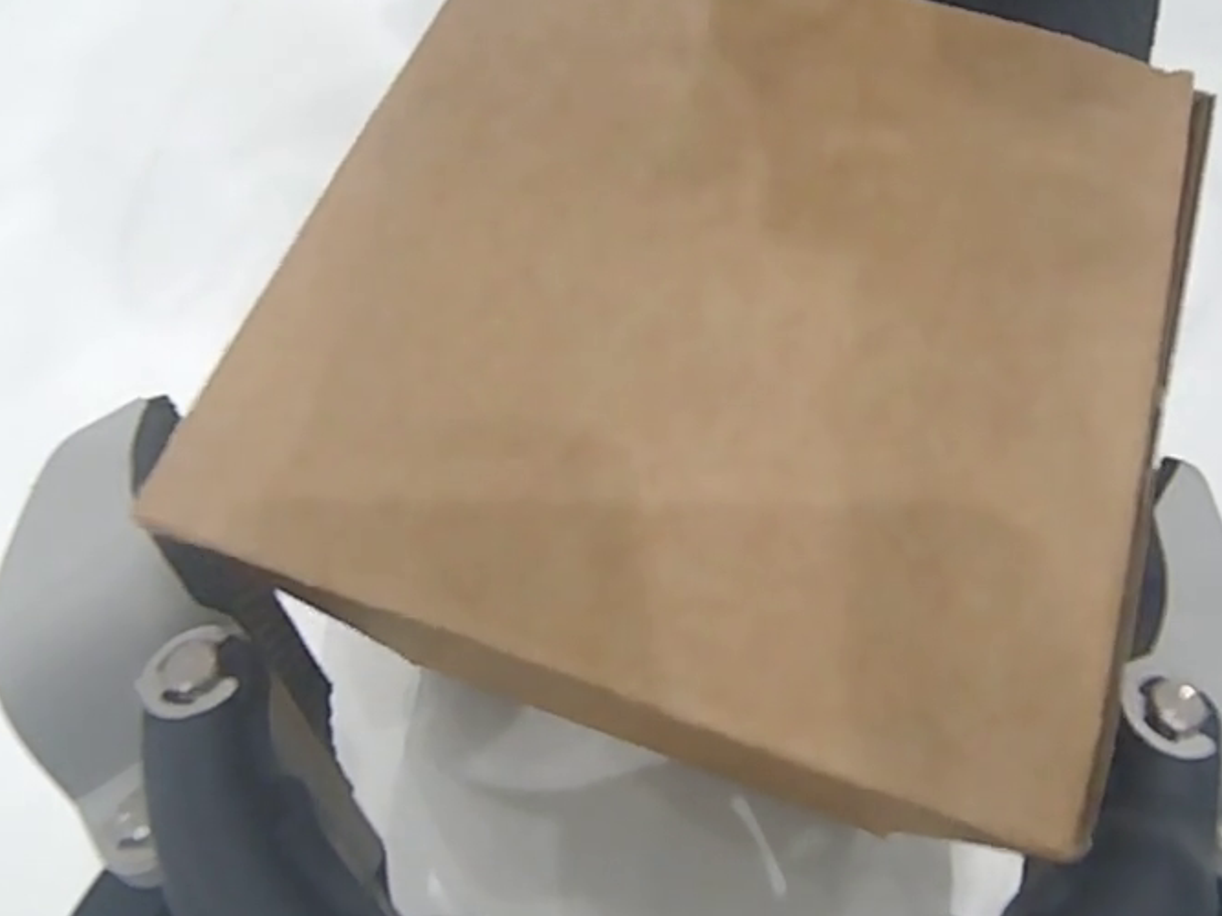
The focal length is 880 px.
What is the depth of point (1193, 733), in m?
0.078
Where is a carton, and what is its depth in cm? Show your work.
Pixel: (722, 361)
Endpoints: (299, 233), (1147, 488)
Size in pixels = √((1147 − 299)² + (488 − 233)²) = 886 px
True size ≈ 8.3 cm
Distance from the camera = focal length × true size ÷ size in pixels = 880 × 8.3 ÷ 886 = 8.2 cm
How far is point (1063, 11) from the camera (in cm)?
10.6
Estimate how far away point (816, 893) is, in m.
0.134
